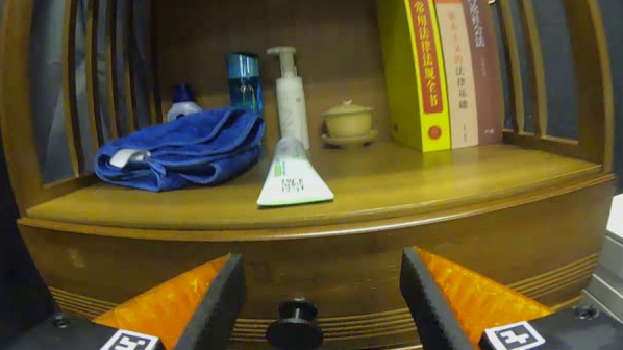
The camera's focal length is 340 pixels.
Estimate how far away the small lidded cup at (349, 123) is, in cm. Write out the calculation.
Real size: about 7.7 cm
Edge pixels: (321, 127), (373, 121)
Apparent size = sqrt((373 - 321)^2 + (127 - 121)^2) = 52 px
Depth = focal length * real size / apparent size = 340 * 7.7 / 52 = 50.3 cm
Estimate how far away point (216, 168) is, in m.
0.326
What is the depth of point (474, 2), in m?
0.366
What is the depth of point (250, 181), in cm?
33.4
